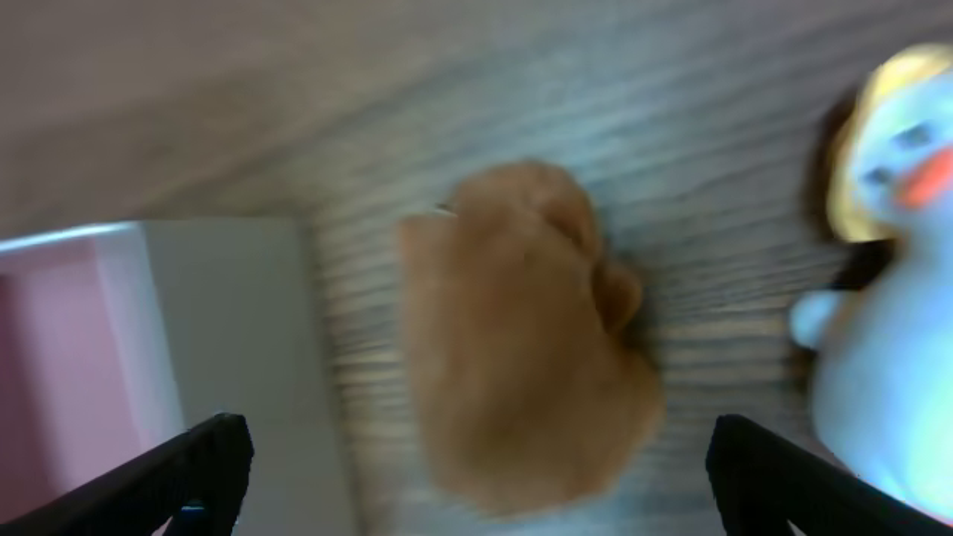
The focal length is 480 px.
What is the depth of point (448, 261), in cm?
12.5
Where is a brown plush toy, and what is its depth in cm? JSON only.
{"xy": [521, 350], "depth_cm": 12.4}
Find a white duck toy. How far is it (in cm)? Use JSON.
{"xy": [894, 283], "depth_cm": 13.1}
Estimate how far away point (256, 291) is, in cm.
18.7
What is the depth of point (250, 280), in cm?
18.4
